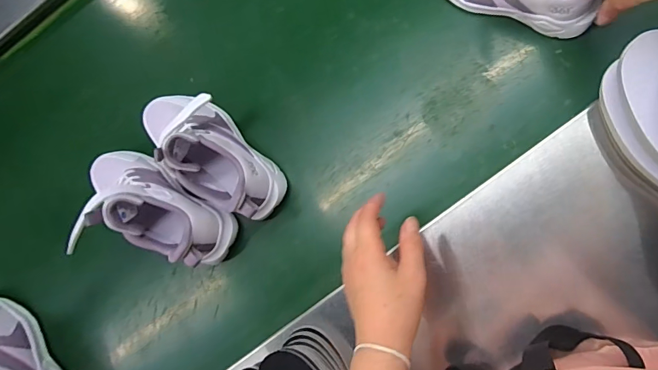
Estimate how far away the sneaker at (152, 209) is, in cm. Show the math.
Edges: (79, 214), (238, 231)
Real size parallel to the image plane ~ 18.9 cm
Size in the image = sqrt((238 - 79)**2 + (231 - 214)**2) = 160 px
Focal length ~ 410 px
Depth = focal length * real size / size in the image = 410 * 18.9 / 160 = 48.4 cm
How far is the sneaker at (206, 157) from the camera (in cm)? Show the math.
Edges: (153, 99), (267, 218)
Real size parallel to the image plane ~ 19.3 cm
Size in the image = sqrt((267 - 153)**2 + (218 - 99)**2) = 165 px
Depth = focal length * real size / size in the image = 410 * 19.3 / 165 = 48.0 cm
